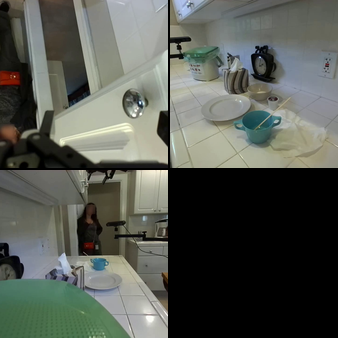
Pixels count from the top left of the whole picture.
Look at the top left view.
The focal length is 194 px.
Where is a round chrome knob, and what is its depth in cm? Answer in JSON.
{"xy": [133, 103], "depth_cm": 20.5}
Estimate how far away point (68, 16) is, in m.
2.424
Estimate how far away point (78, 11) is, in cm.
98.7
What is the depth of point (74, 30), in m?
2.726
